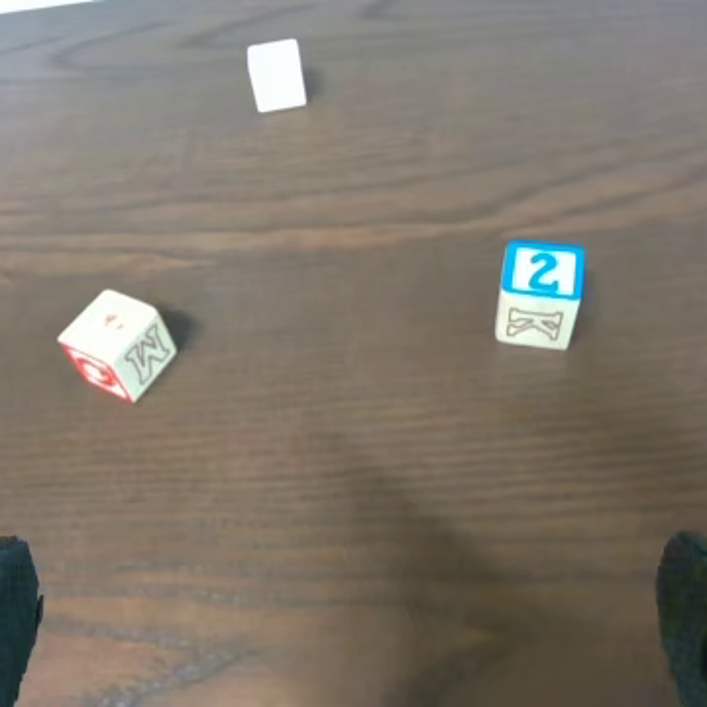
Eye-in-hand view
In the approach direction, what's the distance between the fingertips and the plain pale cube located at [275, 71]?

Roughly 34.9 centimeters.

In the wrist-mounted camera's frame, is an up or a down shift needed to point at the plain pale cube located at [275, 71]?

Up.

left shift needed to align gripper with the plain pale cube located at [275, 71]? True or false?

True.

